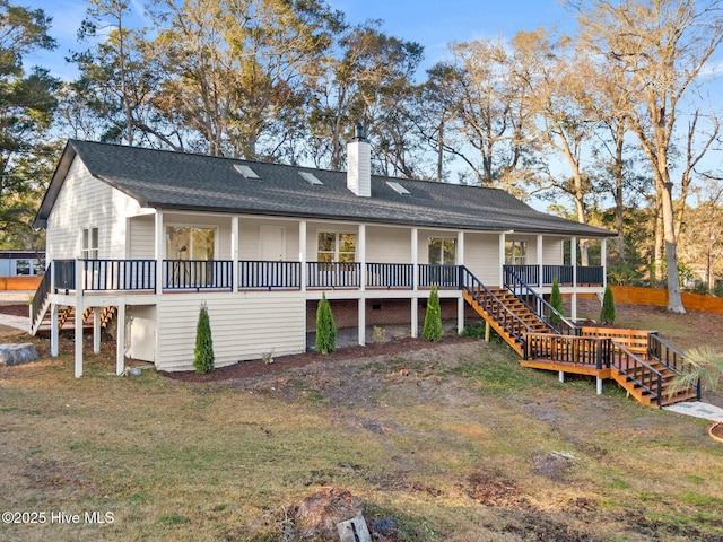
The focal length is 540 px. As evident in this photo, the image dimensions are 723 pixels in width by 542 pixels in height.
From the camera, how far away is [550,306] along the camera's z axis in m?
18.1

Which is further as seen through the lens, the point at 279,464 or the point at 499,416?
the point at 499,416

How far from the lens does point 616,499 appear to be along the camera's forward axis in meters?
6.96

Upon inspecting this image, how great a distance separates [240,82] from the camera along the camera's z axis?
32.5 metres

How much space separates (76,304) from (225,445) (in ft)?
20.6

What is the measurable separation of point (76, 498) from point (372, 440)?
461 centimetres

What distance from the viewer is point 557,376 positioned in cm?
1458

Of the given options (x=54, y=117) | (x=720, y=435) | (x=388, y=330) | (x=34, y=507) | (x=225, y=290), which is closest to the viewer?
(x=34, y=507)

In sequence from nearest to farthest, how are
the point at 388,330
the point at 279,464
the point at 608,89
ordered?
the point at 279,464 < the point at 388,330 < the point at 608,89

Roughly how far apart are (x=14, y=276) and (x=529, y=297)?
40.8m

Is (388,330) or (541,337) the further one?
(388,330)

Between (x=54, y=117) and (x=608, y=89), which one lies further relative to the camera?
(x=54, y=117)

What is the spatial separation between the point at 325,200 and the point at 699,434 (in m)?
11.8

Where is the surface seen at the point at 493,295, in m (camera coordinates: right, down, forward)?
(4.33, 0.80, 17.66)

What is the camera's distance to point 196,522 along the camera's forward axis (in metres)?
5.46

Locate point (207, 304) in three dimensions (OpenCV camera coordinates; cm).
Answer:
(-392, 85, 1366)

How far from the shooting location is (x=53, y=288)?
1398 cm

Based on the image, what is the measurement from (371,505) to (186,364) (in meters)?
8.86

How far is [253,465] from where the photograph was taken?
24.4ft

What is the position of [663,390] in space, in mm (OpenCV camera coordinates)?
(7183, 2833, 12766)

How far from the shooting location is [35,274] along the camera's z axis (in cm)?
4400

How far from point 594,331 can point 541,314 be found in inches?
168

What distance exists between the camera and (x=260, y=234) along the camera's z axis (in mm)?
16547
